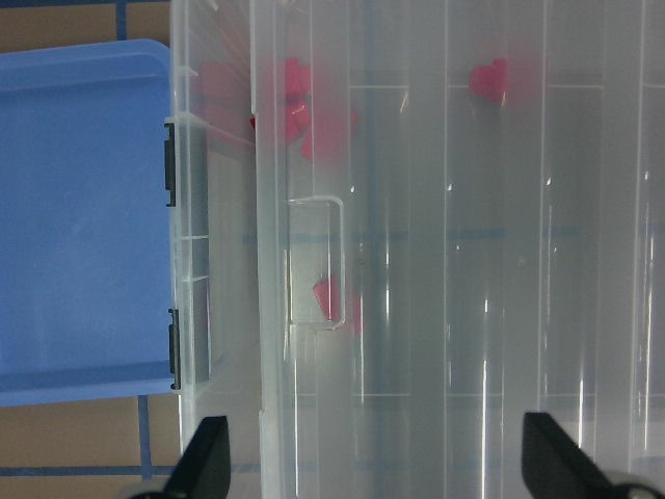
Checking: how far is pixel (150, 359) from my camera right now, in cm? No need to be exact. It's roughly 49cm from the lens.
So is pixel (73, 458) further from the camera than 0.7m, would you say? No
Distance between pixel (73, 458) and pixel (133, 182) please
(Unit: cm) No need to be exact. Roughly 29cm.
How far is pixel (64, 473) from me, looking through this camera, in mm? 497mm or so.
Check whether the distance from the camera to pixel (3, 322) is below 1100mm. Yes
